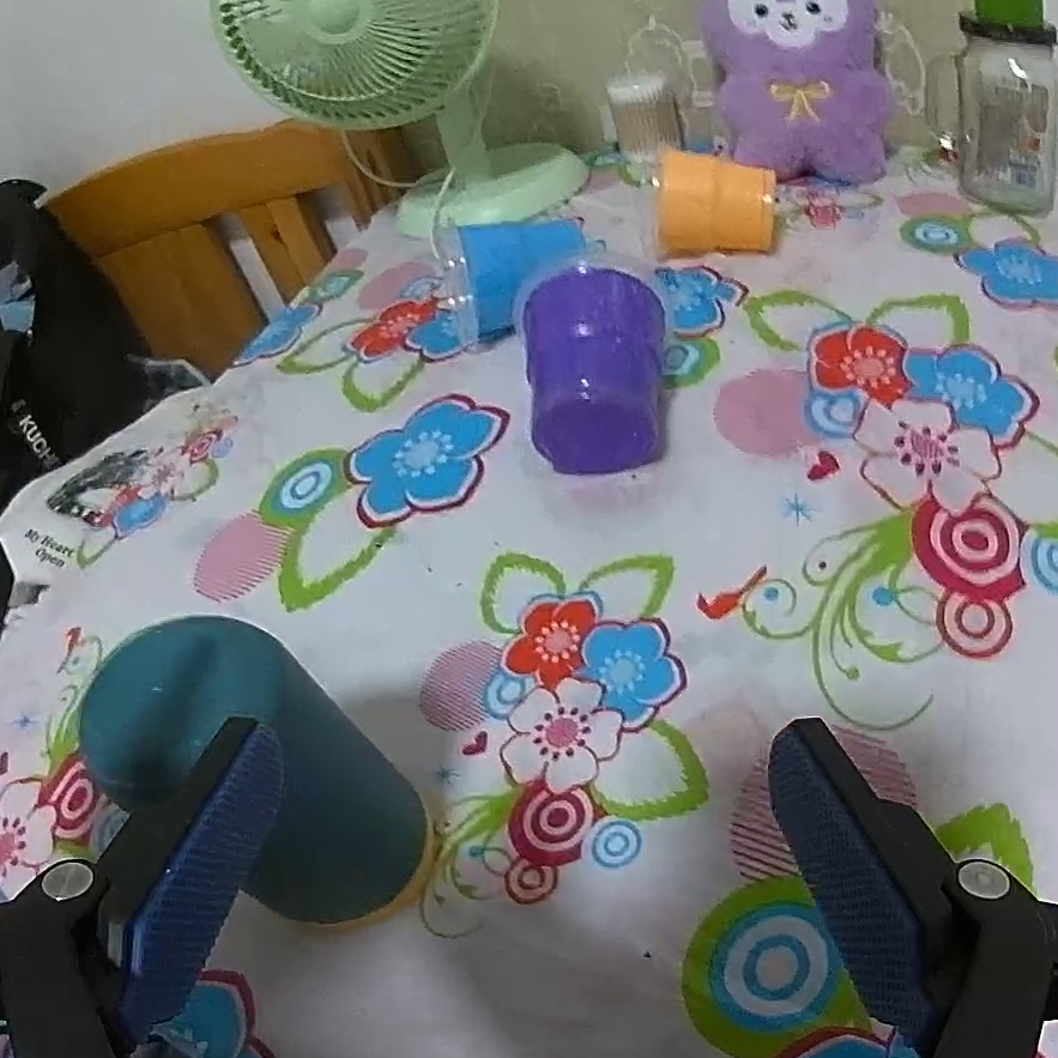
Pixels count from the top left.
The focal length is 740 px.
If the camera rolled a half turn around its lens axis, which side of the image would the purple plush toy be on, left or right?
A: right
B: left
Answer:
B
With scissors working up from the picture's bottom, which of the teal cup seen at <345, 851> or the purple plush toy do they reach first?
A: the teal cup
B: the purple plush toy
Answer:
A
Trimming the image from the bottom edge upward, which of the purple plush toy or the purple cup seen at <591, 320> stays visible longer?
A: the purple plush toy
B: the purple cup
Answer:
A
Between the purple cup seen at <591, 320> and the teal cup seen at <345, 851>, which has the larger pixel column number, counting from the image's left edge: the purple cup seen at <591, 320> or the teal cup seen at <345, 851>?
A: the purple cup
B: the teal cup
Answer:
A
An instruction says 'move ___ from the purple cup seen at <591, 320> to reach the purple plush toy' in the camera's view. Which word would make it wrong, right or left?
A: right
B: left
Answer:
B
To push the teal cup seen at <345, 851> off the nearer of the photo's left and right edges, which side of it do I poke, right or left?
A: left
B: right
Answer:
B
